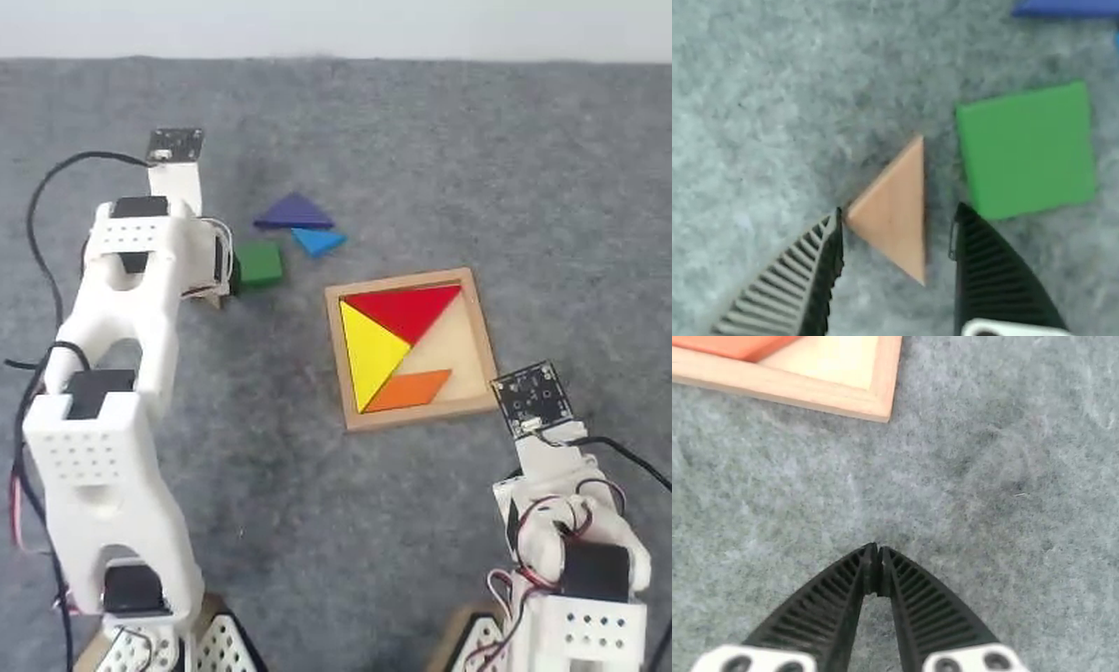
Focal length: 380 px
[request] Where along the depth axis is the point at (790, 250), counting from the camera (inches)? Number only.
[reply] 4.0
[request] Quick one: depth of the point at (1037, 232) (inches)? Number only.
[reply] 5.0
[request] If I'm looking through this camera, how far away is the point at (685, 221) (inches)? Number only.
[reply] 4.6
[request] Say the depth of the green square near (1026, 149). Report lengths in inches. Number only.
[reply] 4.3
[request] From where this photo was taken, how far away is the tan triangle near (900, 235) (inches)? Number only.
[reply] 4.5
[request] Need depth of the point at (1069, 281) from the camera. Report lengths in inches. Number only.
[reply] 5.2
